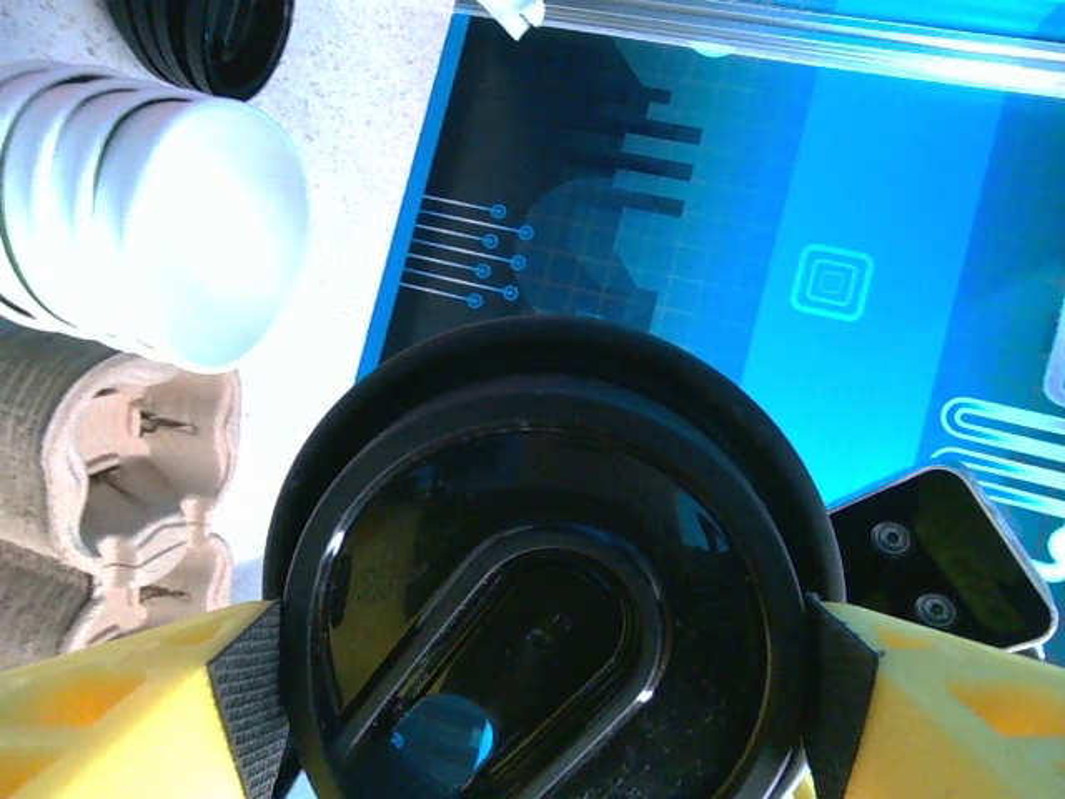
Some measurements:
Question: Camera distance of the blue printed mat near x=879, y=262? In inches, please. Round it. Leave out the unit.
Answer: 27

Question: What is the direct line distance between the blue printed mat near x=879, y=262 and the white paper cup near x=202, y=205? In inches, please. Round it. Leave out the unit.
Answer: 27

